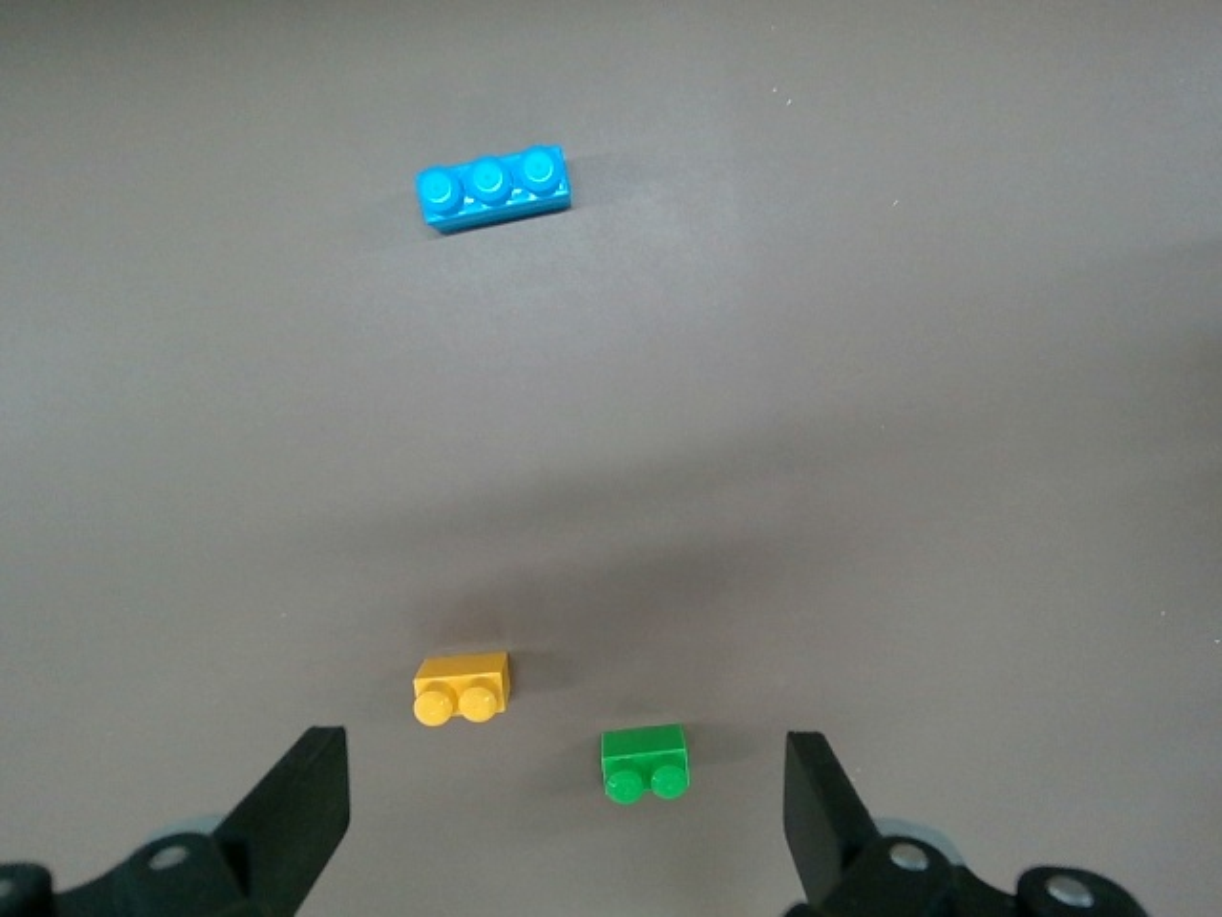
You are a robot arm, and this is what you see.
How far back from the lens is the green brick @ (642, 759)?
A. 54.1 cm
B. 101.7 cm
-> A
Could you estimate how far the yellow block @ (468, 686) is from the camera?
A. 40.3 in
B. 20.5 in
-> B
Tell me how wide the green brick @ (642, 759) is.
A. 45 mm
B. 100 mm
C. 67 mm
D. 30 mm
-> A
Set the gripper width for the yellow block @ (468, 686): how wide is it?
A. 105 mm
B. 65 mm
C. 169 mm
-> B
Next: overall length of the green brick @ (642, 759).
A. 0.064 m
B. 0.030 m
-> A
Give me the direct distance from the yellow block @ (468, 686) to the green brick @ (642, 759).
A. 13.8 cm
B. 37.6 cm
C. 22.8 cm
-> A
